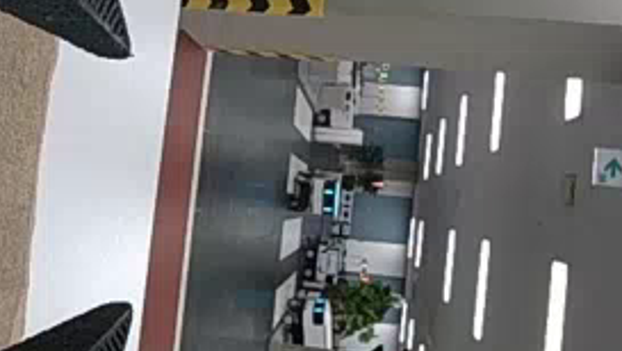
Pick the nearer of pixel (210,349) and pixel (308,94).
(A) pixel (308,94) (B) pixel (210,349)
B

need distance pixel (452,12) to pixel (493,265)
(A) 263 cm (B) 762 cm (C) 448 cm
C

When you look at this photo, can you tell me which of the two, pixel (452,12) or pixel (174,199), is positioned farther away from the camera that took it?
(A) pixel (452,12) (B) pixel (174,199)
B

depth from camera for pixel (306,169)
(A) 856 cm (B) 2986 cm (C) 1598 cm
A

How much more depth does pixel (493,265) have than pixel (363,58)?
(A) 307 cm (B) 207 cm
A

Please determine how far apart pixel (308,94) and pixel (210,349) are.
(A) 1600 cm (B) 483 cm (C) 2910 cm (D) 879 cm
B

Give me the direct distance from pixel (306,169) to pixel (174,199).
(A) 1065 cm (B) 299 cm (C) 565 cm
C

